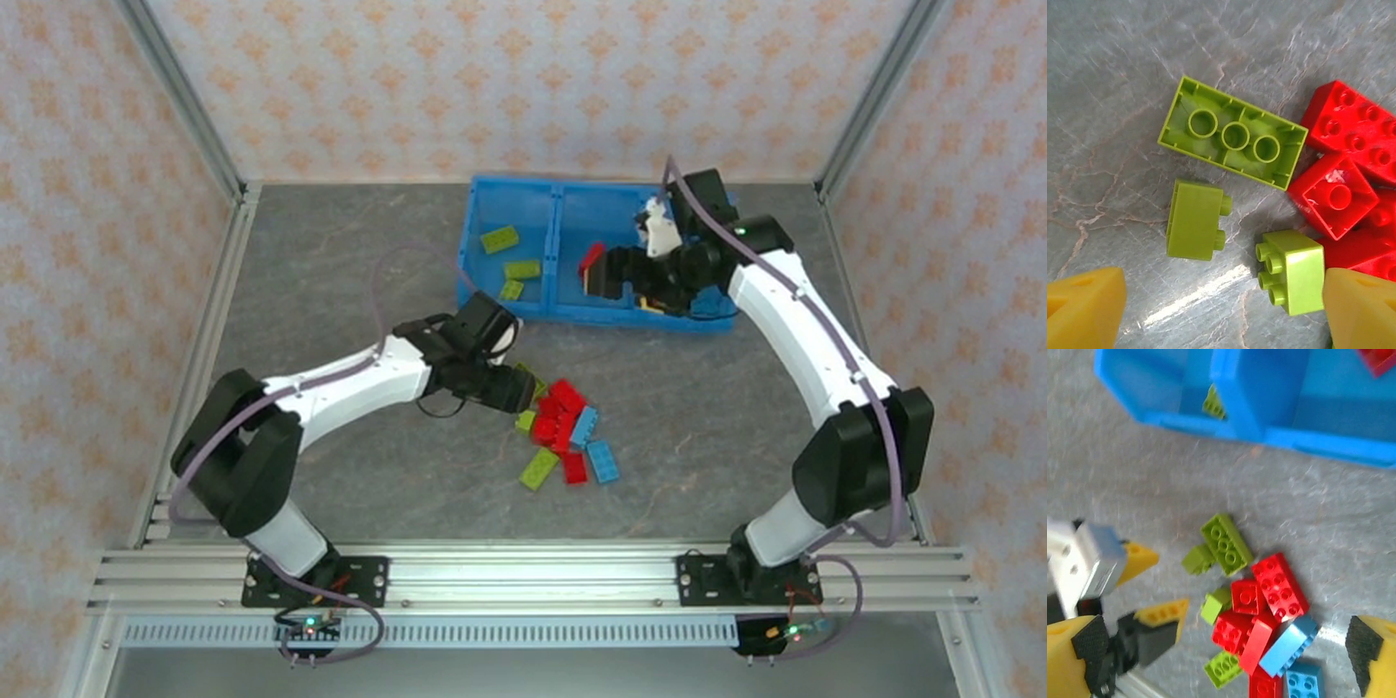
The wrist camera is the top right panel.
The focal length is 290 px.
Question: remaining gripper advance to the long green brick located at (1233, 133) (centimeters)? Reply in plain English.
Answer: The long green brick located at (1233, 133) lies ahead of the gripper tips, along the gripper axis, by 6.5cm.

